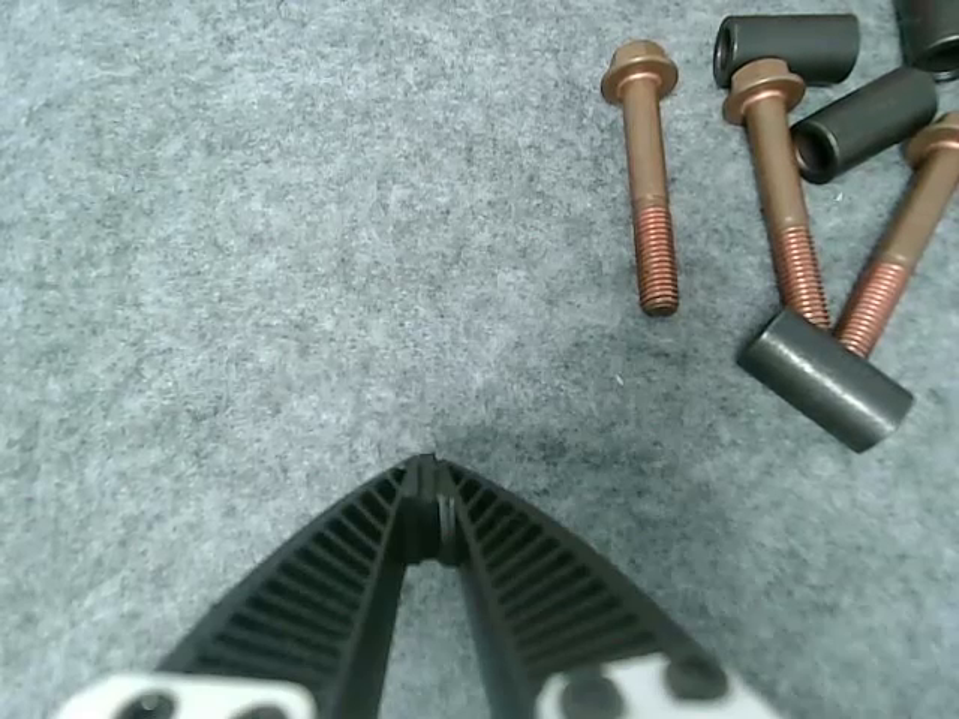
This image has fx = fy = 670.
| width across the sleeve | 0.7 inches |
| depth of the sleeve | 6.0 inches |
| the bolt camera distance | 6.9 inches |
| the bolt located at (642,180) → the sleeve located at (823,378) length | 2.6 inches |
